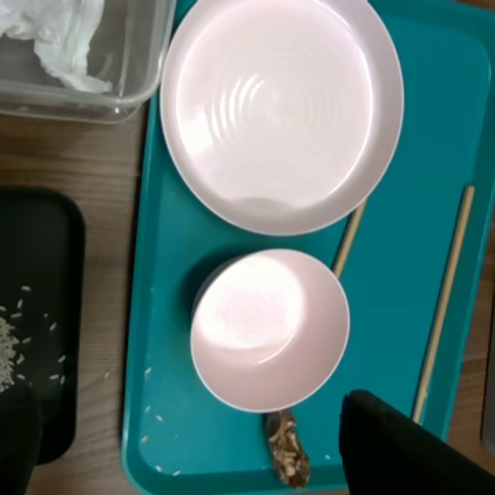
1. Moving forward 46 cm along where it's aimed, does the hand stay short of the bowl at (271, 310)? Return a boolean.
false
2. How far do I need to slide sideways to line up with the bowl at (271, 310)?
right 6.3 cm
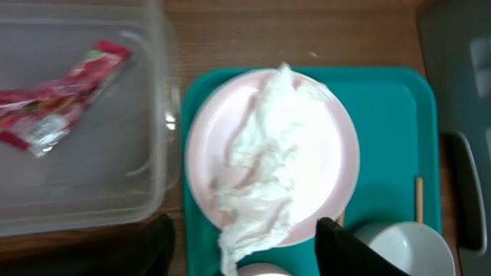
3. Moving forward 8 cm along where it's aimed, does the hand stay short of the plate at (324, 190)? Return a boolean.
true
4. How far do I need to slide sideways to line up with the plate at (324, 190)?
right 9.1 cm
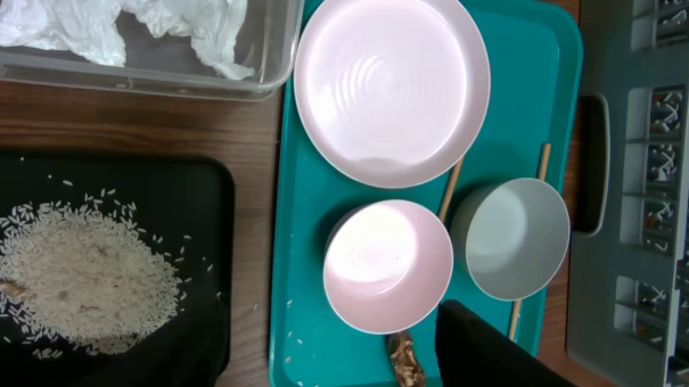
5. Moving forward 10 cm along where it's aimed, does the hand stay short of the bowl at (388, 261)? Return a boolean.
true
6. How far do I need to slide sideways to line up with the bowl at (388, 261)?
right 5.5 cm
